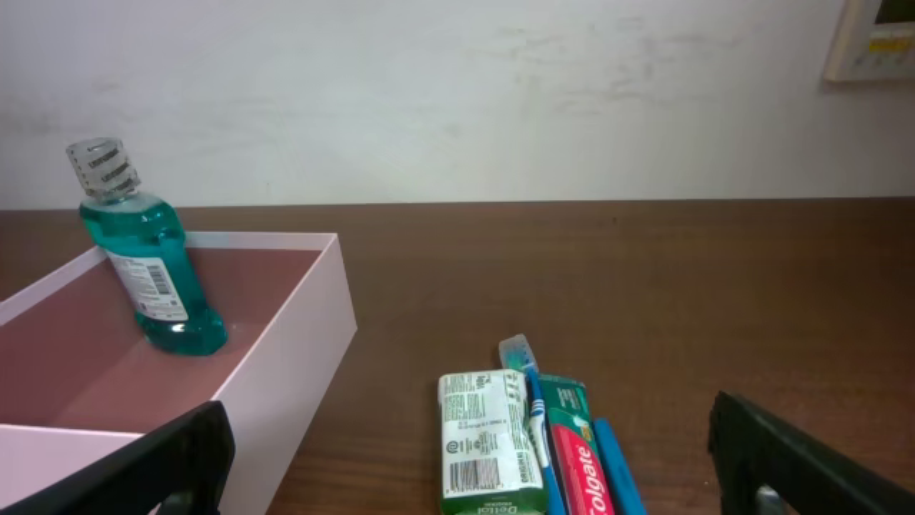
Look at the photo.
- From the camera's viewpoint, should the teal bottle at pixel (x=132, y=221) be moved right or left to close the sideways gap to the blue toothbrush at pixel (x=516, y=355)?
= right
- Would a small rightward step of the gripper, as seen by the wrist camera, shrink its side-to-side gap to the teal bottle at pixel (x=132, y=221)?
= no
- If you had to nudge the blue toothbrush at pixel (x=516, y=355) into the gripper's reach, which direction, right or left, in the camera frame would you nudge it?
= left
